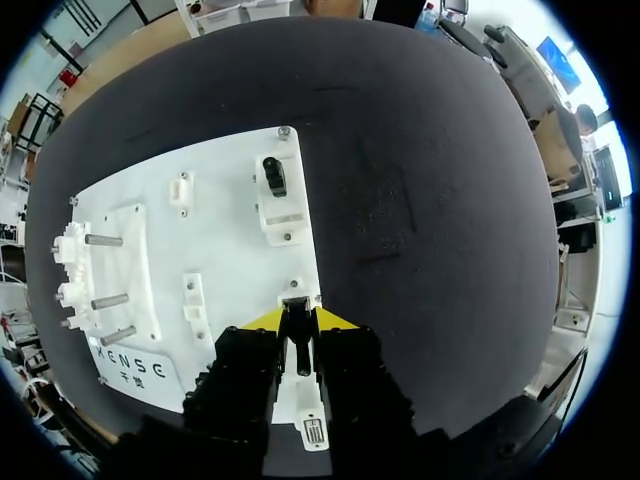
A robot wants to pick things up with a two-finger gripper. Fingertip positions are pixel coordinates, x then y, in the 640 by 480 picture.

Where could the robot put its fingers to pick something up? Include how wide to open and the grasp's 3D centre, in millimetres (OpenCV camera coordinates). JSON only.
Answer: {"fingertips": [[240, 191], [319, 188]], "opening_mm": 48, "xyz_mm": [-17, -26, 124]}

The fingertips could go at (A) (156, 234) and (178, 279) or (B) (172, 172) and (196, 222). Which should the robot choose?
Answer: B

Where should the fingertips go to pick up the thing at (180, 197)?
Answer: [[166, 194], [201, 189]]

